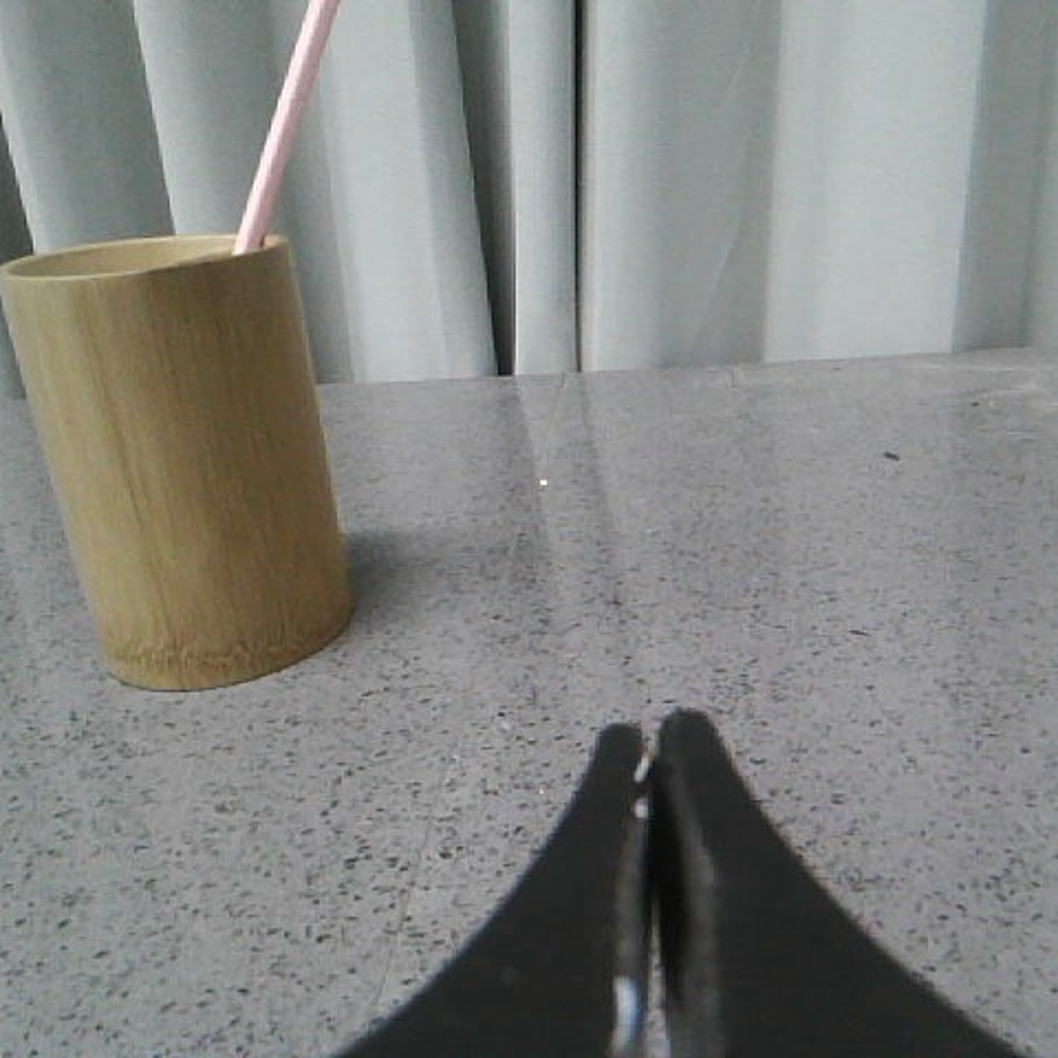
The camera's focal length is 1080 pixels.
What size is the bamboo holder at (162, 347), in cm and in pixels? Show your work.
True size ≈ 14.7 cm
Opposite edges: (139, 242), (227, 683)
Size in the image = √((227 - 139)² + (683 - 242)²) = 450 px
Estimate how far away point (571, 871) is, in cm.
8.2
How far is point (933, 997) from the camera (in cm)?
6.6
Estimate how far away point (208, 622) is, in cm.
32.9
